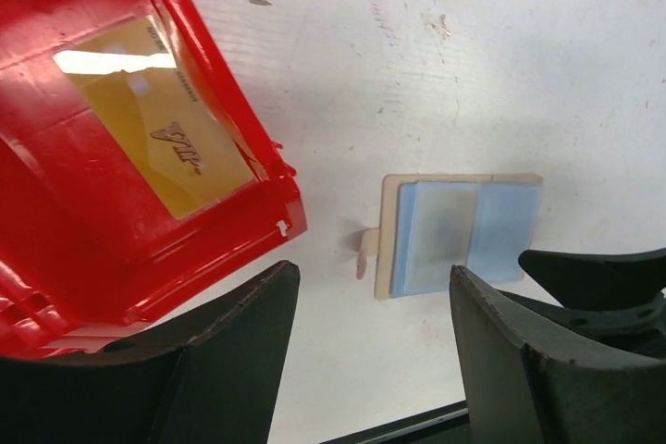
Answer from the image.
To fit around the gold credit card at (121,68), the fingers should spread 52 mm.
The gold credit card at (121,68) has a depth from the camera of 210 mm.
